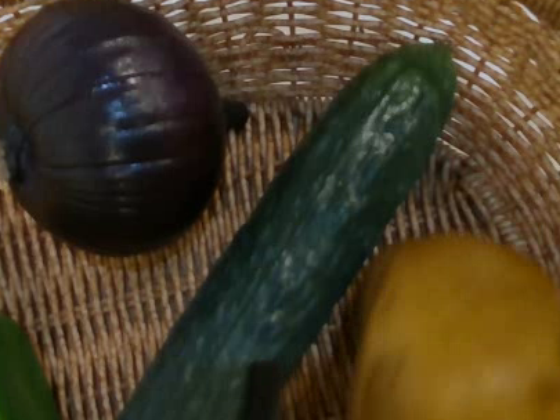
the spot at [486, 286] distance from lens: 246mm.
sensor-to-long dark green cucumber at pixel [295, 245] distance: 252mm.
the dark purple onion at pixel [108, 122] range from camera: 242mm.
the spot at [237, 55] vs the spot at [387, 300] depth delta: 53mm.
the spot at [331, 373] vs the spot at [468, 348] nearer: The spot at [468, 348].
